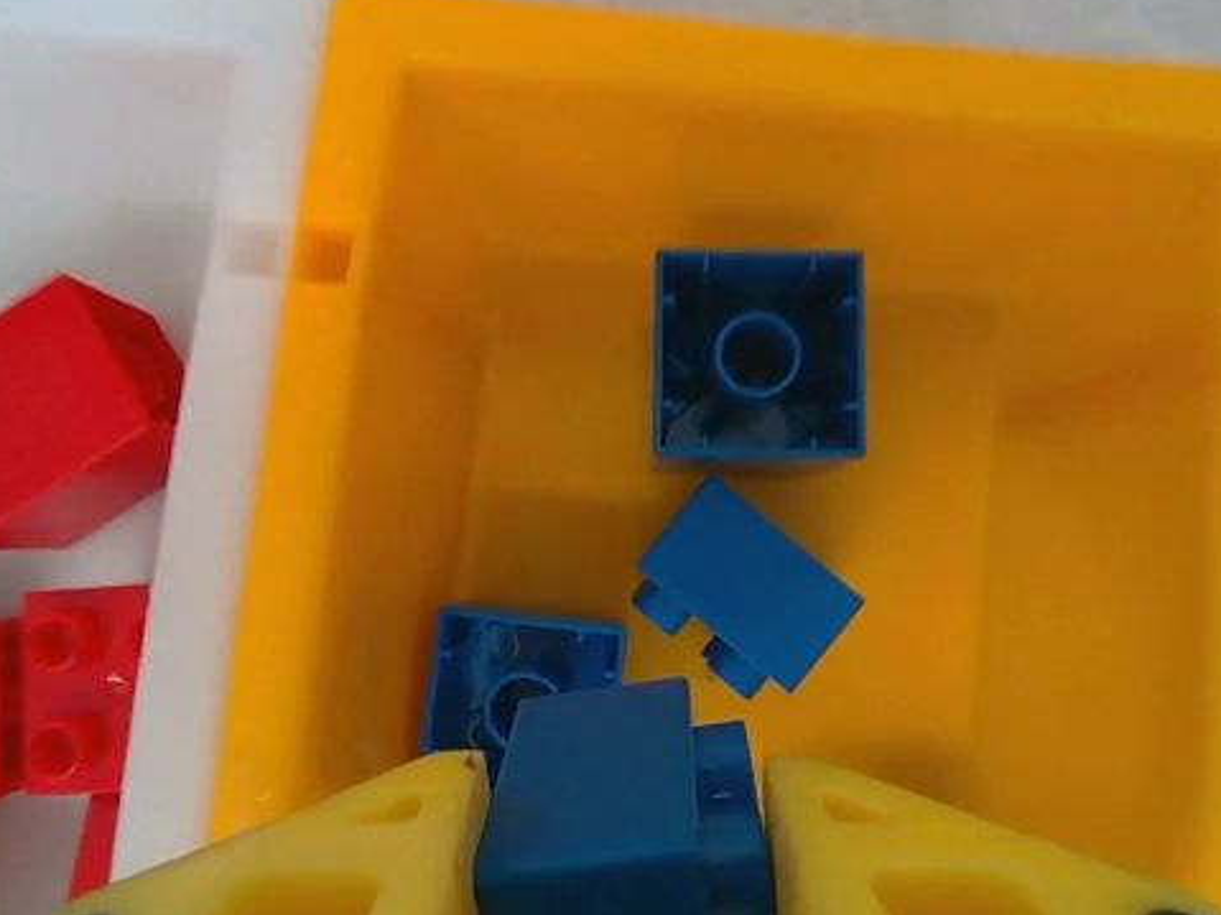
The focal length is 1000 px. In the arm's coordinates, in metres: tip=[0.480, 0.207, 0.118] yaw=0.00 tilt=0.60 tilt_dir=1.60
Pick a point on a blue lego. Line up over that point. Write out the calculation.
Blue lego: at (720, 564)
Spot straight below the gripper: (626, 812)
Offset right in the image ~ 0.014 m
Offset up in the image ~ 0.023 m
Image right, in the arm's axes = (cos(yaw), sin(yaw)) = (cos(0.00), sin(0.00)) = (1.000, 0.000)
Image up, in the arm's axes = (-sin(yaw), cos(yaw)) = (0.000, 1.000)
Move = offset right * image right + offset up * image up = 0.014 * (1.000, 0.000) + 0.023 * (0.000, 1.000) = (0.014, 0.023) m
Goal = tip + move = (0.480, 0.207) + (0.014, 0.023) = (0.494, 0.230) m
Length of the move = sqrt(0.014**2 + 0.023**2) = 0.027 m
Lined up to begin with (within 0.02 m)? 0.027 >= 0.02, so no
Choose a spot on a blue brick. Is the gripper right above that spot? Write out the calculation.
Blue brick: at (500, 658)
Spot straight below the gripper: (626, 812)
Offset right in the image ~ -0.023 m
Offset up in the image ~ 0.008 m
Image right, in the arm's axes = (cos(yaw), sin(yaw)) = (cos(0.00), sin(0.00)) = (1.000, 0.000)
Image up, in the arm's axes = (-sin(yaw), cos(yaw)) = (0.000, 1.000)
Move = offset right * image right + offset up * image up = -0.023 * (1.000, 0.000) + 0.008 * (0.000, 1.000) = (-0.023, 0.008) m
Goal = tip + move = (0.480, 0.207) + (-0.023, 0.008) = (0.457, 0.215) m
Length of the move = sqrt((-0.023)**2 + 0.008**2) = 0.024 m
Lined up (within 0.02 m)? 0.024 >= 0.02, so no
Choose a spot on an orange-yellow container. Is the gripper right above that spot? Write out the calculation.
Orange-yellow container: at (1061, 531)
Spot straight below the gripper: (626, 812)
Offset right in the image ~ 0.067 m
Offset up in the image ~ 0.028 m
Image right, in the arm's axes = (cos(yaw), sin(yaw)) = (cos(0.00), sin(0.00)) = (1.000, 0.000)
Image up, in the arm's axes = (-sin(yaw), cos(yaw)) = (0.000, 1.000)
Move = offset right * image right + offset up * image up = 0.067 * (1.000, 0.000) + 0.028 * (0.000, 1.000) = (0.067, 0.028) m
Goal = tip + move = (0.480, 0.207) + (0.067, 0.028) = (0.547, 0.235) m
Length of the move = sqrt(0.067**2 + 0.028**2) = 0.073 m
Lined up (within 0.02 m)? 0.073 >= 0.02, so no
